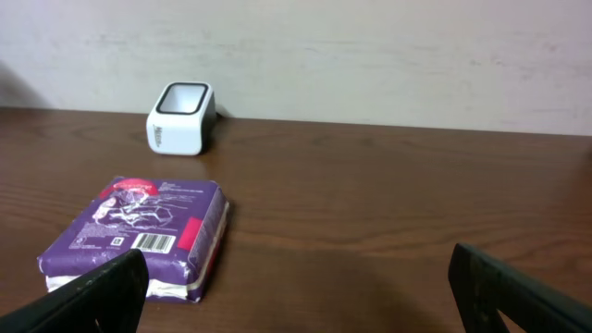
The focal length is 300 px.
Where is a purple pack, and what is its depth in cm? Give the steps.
Location: (153, 215)
Opposite edges: (66, 231), (218, 243)
Apparent size = √((218 - 66)² + (243 - 231)²) = 152 px
Actual size ≈ 12.9 cm
Depth = focal length · actual size / apparent size = 300 · 12.9 / 152 = 25.5 cm
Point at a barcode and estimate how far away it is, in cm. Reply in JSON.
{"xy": [154, 243], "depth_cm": 24.1}
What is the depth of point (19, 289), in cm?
27.5
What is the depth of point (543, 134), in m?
0.55
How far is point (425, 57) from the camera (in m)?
0.51
